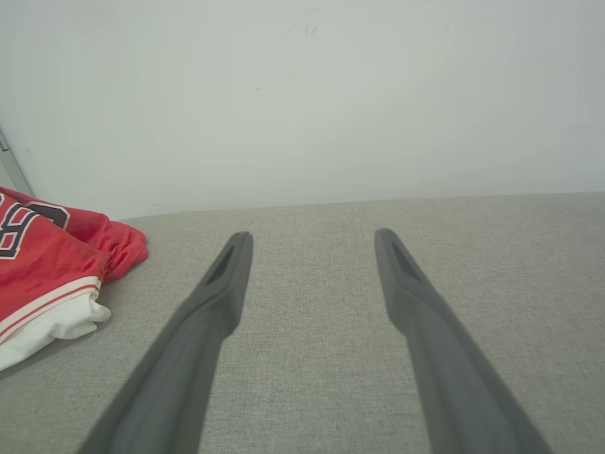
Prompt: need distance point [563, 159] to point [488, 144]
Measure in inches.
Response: 7.0 inches

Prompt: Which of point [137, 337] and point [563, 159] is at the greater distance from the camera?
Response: point [563, 159]

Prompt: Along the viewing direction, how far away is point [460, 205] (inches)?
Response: 16.9 inches

